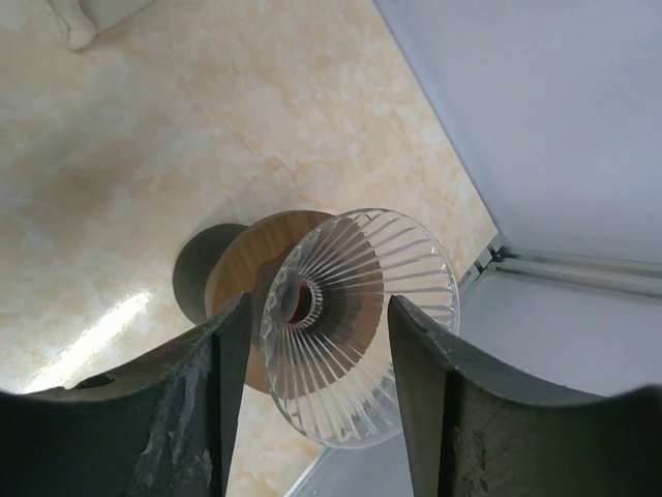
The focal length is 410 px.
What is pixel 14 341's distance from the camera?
271 millimetres

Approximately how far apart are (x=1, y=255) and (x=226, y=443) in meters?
0.247

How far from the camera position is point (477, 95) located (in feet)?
1.266

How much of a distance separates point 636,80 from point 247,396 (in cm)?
38.7

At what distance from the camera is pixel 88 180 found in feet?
0.926

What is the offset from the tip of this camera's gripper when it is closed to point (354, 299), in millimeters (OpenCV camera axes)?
(17, 7, 79)

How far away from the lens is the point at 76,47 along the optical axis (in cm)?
26.9

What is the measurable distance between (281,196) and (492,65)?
8.52 inches

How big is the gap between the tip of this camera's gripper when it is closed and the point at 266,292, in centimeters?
5.8

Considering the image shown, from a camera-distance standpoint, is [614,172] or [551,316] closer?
[614,172]

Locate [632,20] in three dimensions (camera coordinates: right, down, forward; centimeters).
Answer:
(19.3, -14.8, 25.8)

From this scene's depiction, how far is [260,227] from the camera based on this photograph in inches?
7.78

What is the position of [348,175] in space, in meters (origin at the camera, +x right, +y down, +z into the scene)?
(0.016, -0.072, 0.384)

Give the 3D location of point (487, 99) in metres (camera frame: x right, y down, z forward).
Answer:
(0.148, -0.144, 0.381)

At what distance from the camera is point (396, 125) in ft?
1.330

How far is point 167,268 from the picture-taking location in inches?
12.36

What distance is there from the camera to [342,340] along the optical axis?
22.7cm

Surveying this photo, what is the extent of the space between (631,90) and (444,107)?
0.566 ft

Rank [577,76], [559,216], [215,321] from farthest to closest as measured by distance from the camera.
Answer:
[559,216] → [577,76] → [215,321]

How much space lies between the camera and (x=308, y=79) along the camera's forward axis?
0.355 metres

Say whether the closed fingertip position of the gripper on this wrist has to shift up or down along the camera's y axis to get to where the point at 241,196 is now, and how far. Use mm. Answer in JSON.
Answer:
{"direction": "up", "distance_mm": 66}

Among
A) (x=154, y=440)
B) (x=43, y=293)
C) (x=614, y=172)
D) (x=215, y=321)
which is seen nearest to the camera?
(x=154, y=440)

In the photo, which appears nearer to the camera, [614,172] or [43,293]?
[43,293]

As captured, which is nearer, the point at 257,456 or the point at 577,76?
the point at 577,76

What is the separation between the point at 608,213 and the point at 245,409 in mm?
380

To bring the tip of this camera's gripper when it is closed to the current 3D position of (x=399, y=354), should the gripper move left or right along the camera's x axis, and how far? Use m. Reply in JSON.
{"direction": "right", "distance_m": 0.026}

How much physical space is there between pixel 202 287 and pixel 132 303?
7.6 cm
